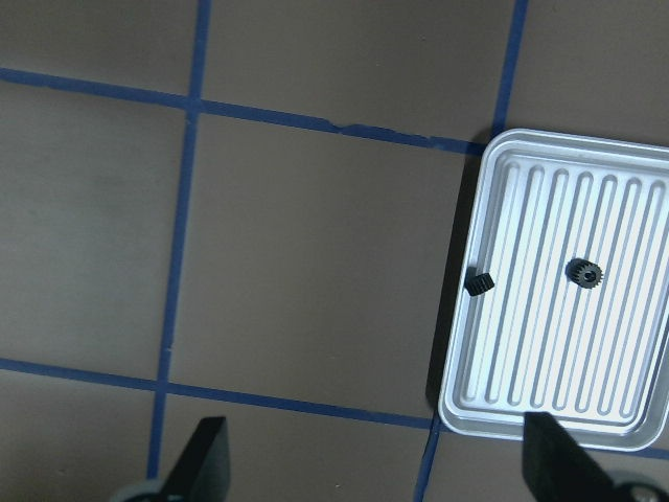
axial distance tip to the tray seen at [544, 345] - 25.7 cm
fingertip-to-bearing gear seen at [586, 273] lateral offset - 19.5 cm to the right
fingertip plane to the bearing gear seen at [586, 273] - 24.7 cm
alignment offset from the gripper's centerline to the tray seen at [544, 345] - 16.7 cm to the right / 5.3 cm down
